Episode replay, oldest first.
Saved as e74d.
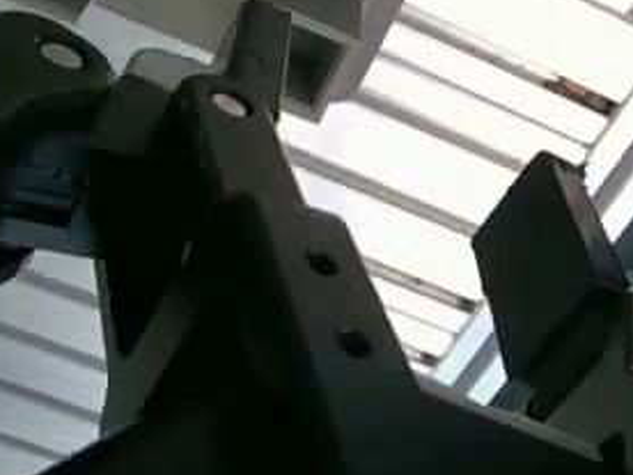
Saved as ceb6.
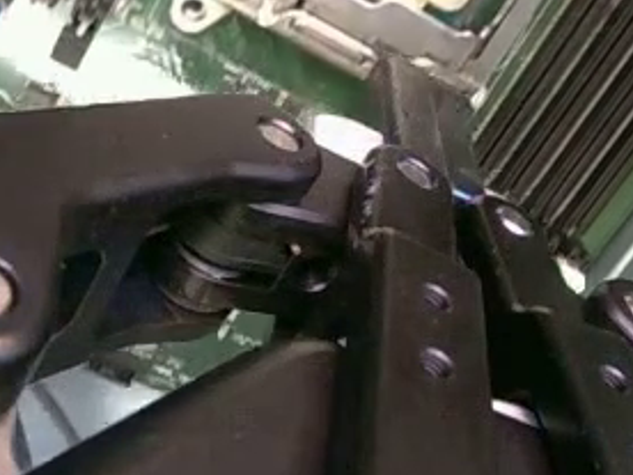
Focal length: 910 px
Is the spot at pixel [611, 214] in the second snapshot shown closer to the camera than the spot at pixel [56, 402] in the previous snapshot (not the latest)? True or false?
True
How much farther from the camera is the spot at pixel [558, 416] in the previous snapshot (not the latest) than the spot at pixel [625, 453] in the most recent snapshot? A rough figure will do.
1 in
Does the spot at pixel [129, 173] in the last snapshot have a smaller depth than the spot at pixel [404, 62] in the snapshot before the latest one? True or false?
True
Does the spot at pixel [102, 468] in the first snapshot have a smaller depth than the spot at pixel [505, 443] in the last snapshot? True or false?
True
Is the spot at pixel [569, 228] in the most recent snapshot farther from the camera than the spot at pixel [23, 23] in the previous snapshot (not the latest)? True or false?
True
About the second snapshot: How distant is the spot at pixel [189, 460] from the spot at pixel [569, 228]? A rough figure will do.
7 in
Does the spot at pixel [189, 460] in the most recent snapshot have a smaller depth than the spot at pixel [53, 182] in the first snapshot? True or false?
True
